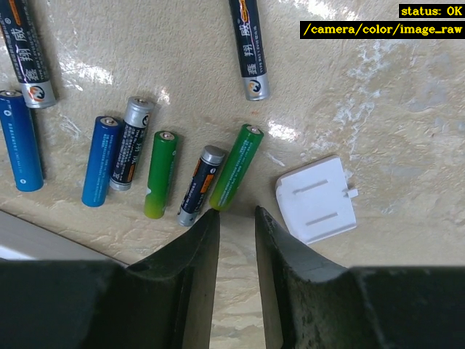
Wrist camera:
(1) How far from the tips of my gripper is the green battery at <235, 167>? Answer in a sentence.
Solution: The green battery at <235, 167> is located 0.034m from the end effector's fingertips.
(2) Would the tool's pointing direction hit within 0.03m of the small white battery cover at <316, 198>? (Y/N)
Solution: N
